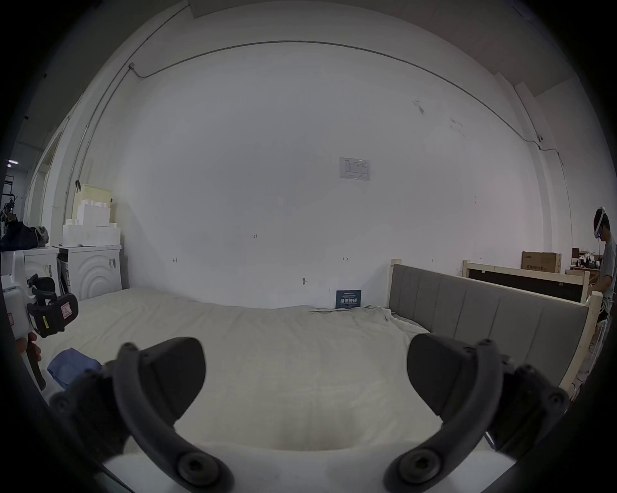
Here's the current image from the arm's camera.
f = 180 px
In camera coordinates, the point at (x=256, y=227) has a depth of 117.1 cm.
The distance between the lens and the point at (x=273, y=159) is 116.8 cm.
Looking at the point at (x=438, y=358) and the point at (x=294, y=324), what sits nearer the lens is the point at (x=438, y=358).
